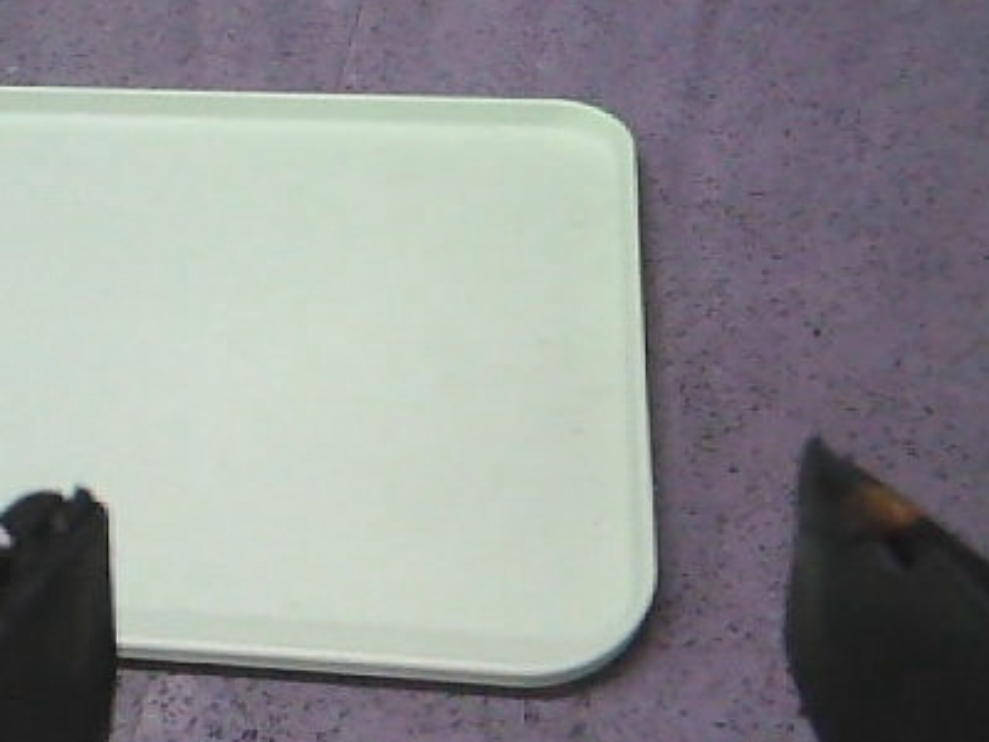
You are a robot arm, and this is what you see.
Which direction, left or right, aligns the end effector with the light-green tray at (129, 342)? left
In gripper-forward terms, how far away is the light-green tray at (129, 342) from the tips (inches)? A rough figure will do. 11
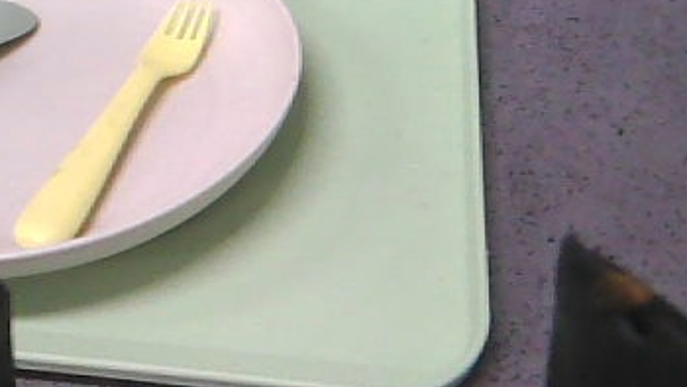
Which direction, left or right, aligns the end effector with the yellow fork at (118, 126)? left
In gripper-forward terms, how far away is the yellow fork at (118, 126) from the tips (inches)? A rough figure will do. 10
